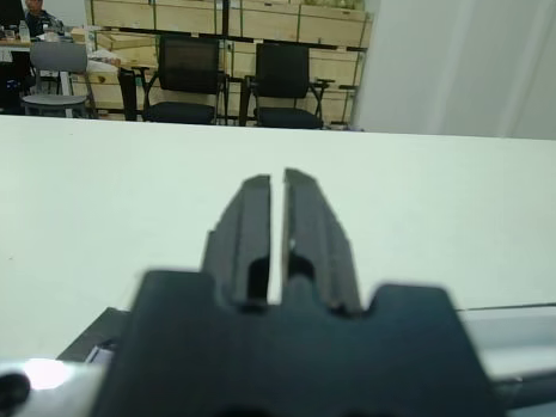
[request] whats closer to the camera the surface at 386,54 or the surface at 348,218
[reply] the surface at 348,218
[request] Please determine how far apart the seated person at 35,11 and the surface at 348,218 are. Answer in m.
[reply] about 3.59 m
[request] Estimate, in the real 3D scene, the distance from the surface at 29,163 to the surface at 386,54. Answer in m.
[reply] about 2.96 m
